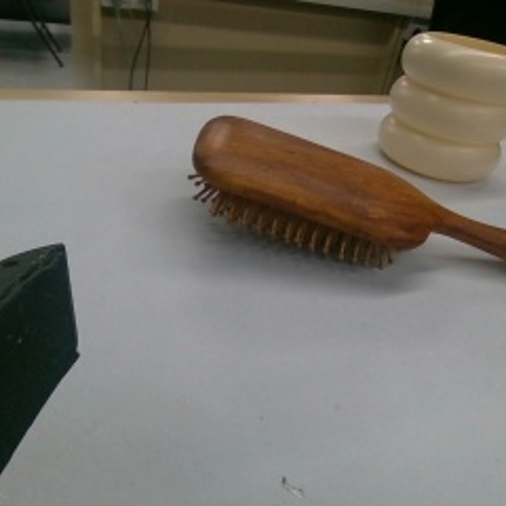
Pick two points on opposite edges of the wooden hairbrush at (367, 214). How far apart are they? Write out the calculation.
True size ≈ 5.5 cm
Endpoints: (350, 262), (384, 169)
Size in pixels = √((384 - 350)² + (262 - 169)²) = 99 px
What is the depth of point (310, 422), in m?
0.16
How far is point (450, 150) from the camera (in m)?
0.36
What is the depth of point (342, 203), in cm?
22.5
